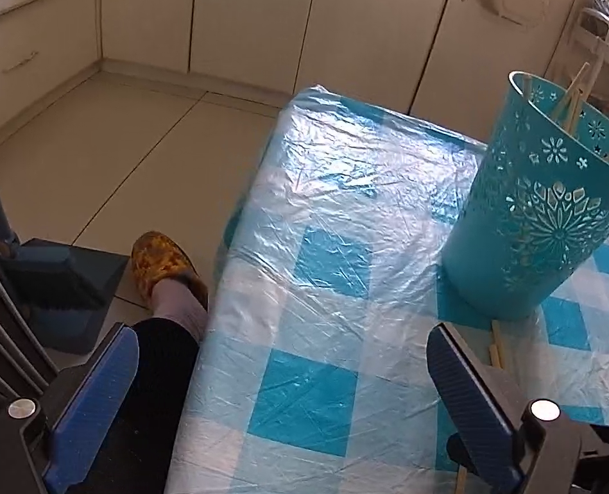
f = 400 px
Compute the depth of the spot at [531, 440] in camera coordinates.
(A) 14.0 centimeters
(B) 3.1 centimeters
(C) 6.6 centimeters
C
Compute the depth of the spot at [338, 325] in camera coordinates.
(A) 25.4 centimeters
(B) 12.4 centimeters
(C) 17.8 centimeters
A
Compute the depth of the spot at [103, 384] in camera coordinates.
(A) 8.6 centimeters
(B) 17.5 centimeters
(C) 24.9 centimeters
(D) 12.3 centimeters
A
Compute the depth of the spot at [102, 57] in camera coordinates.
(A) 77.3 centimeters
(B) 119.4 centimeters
B
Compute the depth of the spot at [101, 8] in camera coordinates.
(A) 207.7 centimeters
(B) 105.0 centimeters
B
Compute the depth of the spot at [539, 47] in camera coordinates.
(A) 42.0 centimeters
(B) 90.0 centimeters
B
